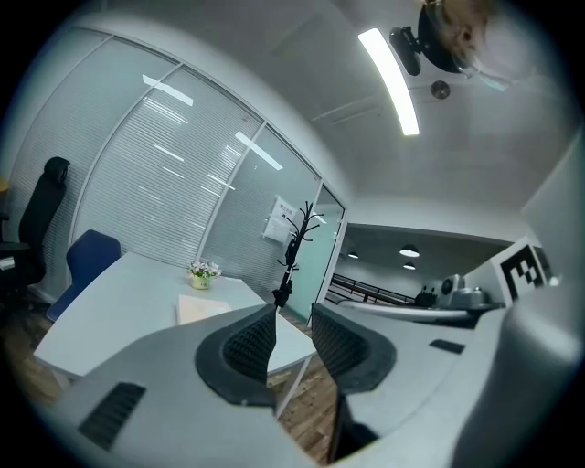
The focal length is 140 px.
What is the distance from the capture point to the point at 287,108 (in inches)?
54.68

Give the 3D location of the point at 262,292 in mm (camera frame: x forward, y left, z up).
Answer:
(1461, 359, -664)

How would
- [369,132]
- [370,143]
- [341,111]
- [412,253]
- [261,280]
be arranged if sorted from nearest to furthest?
[261,280] < [341,111] < [369,132] < [370,143] < [412,253]

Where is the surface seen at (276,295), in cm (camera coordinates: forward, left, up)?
(121.2, 16.9, -57.3)

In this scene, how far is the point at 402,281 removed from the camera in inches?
168.86

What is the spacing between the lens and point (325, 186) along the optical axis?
2.027 meters

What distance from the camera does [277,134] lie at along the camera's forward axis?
4.432 ft

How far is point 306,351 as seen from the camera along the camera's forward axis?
0.496m

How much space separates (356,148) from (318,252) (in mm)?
2285

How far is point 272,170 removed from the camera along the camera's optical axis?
1.386 metres

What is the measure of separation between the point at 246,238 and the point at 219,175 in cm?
62.0

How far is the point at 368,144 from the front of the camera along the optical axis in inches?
88.52

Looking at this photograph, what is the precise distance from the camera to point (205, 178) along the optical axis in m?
0.962

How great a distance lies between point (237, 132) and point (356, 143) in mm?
2342

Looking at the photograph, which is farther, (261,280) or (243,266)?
(261,280)

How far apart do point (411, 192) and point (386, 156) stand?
1047mm

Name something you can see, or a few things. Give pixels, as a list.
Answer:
- white strip light [391, 81]

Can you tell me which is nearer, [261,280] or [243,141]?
[243,141]
